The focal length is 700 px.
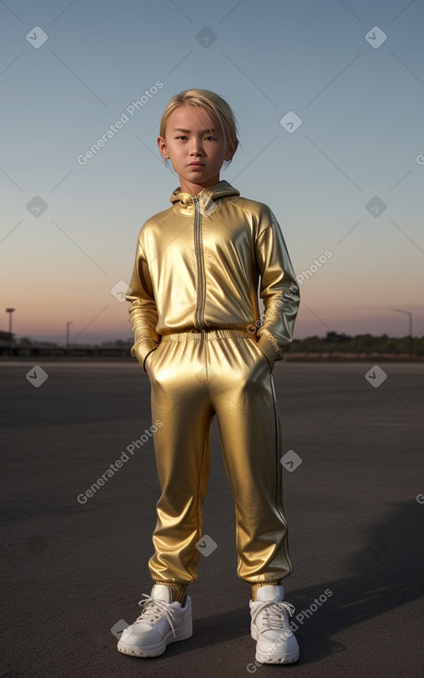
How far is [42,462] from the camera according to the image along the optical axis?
7035 millimetres

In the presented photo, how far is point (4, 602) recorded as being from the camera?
3252mm

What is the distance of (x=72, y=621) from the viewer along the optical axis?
3051mm

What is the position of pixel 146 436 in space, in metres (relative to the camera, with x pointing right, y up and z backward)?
(-0.81, -1.20, -8.58)

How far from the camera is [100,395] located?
16.0 metres

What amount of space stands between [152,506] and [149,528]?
0.63 metres

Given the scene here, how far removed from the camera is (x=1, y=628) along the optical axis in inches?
116

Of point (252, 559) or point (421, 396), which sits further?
point (421, 396)

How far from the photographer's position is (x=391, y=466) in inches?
273

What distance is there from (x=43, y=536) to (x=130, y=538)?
554 millimetres

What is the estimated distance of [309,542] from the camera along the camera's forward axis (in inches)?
171

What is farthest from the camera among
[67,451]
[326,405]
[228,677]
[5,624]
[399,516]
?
[326,405]

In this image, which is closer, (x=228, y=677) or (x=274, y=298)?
(x=228, y=677)

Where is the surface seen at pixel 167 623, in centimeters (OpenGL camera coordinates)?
(-18, -118, -289)

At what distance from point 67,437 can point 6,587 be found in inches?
215

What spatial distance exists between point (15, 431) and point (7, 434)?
0.30m

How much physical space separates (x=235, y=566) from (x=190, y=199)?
6.77ft

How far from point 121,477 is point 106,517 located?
5.09 feet

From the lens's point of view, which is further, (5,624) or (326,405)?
(326,405)

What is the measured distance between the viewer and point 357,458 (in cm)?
741

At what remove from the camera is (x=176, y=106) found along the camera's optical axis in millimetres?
3082

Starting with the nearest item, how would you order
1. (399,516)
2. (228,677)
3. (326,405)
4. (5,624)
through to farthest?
(228,677) → (5,624) → (399,516) → (326,405)

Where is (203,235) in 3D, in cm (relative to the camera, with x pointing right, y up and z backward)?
(-4, 45, -300)
